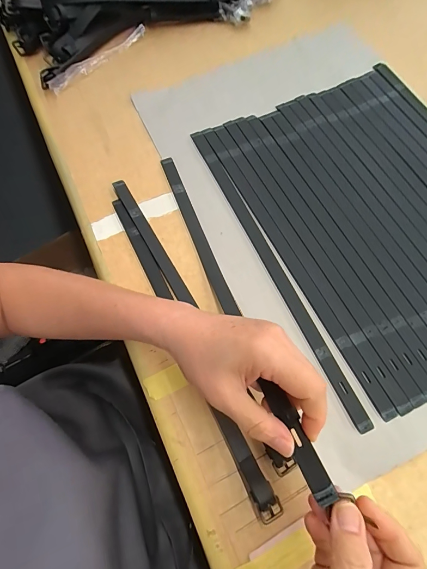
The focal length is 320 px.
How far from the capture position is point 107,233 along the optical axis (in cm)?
37.8

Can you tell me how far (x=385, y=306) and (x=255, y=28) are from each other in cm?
50.6

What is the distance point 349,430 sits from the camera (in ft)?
1.009

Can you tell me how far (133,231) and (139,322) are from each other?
0.148m

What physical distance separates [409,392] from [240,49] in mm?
563

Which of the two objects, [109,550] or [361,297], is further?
[361,297]

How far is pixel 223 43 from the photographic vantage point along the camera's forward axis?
20.99 inches

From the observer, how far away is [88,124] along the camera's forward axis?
0.455m

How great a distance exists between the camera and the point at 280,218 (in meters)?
0.399

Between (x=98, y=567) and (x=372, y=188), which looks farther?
(x=372, y=188)

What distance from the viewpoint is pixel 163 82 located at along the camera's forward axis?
51.3cm

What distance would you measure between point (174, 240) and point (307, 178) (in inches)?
7.79

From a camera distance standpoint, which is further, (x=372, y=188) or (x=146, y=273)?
(x=372, y=188)

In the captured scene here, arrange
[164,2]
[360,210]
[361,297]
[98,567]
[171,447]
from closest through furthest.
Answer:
[98,567] → [171,447] → [361,297] → [360,210] → [164,2]

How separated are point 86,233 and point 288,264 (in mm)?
242

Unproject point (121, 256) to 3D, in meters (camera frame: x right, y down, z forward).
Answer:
(-0.106, -0.032, 0.368)

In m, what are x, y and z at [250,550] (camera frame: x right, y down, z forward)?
(0.032, 0.227, 0.274)

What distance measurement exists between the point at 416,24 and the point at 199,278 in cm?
59.3

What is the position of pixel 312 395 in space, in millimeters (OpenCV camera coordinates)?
(66, 75, 214)

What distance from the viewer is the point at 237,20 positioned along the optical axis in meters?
0.531

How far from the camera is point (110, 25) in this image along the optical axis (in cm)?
48.8

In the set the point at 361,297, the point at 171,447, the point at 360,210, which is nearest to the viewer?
the point at 171,447

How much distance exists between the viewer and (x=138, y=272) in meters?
0.360
